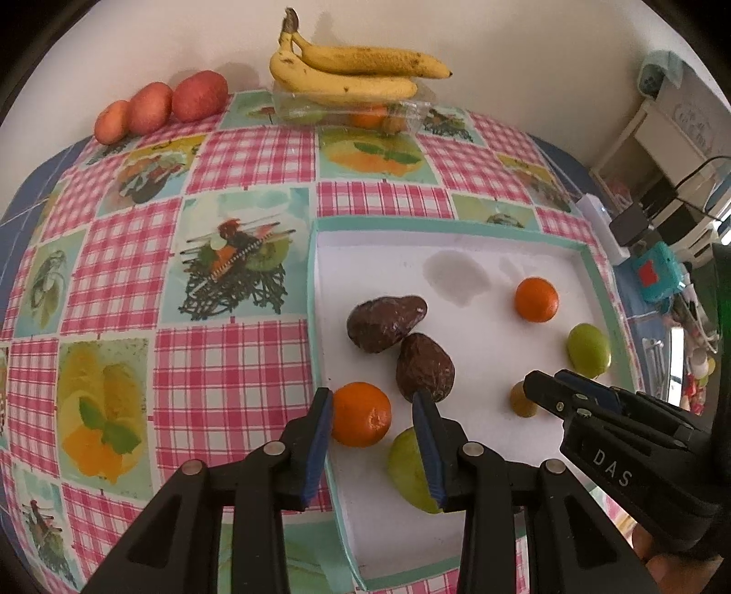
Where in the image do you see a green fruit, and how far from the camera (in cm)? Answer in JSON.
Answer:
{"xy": [409, 466], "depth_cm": 12.5}

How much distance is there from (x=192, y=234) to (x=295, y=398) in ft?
0.498

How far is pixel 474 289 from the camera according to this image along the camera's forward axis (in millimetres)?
209

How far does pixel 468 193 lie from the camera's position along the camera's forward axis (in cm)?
24.8

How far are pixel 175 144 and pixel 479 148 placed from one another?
1.272ft

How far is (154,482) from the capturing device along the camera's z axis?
0.117 meters

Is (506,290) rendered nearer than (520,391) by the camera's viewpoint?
No

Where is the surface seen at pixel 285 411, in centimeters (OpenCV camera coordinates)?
(-5.0, 5.4, 15.5)

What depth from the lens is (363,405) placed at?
135 millimetres

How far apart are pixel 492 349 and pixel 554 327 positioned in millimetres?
82

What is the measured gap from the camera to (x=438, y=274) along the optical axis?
208mm

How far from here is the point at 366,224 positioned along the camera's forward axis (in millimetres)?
186

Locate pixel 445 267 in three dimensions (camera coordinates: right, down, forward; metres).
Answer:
(0.059, -0.043, 0.212)

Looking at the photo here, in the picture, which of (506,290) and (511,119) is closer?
(506,290)

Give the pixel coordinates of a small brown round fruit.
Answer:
[523,402]

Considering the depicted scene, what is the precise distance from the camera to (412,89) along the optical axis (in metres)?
0.236

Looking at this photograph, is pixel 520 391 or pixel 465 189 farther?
pixel 465 189

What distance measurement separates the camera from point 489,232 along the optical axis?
21.2 cm

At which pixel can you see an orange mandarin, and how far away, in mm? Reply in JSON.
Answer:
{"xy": [361, 414], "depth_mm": 133}

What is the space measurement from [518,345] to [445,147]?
24.7 centimetres
